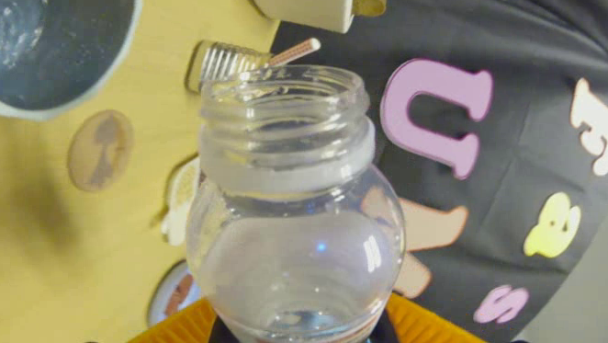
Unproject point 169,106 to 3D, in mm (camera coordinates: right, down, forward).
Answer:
(-162, -89, 328)

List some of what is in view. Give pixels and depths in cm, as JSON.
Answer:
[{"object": "bottle", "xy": [296, 225], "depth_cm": 7.4}]

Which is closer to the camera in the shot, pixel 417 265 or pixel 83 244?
pixel 83 244

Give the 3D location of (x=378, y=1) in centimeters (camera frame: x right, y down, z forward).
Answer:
(11.3, -30.0, 38.3)

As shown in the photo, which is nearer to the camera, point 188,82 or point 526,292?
point 188,82

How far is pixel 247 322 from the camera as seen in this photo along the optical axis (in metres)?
0.078

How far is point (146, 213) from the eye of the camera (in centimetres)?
35.4

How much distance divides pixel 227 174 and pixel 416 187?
30.68 inches

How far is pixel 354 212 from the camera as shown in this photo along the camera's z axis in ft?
0.251

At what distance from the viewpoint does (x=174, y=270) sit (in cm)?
46.9

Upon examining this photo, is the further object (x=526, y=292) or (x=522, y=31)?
(x=526, y=292)

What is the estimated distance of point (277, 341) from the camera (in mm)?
79

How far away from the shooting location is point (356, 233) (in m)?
0.076

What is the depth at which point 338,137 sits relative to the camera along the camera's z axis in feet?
0.222

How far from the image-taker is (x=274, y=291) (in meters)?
0.075

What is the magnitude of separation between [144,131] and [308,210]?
295 mm

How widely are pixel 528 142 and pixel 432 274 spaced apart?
56.2 centimetres

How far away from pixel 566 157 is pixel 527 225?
0.306 meters
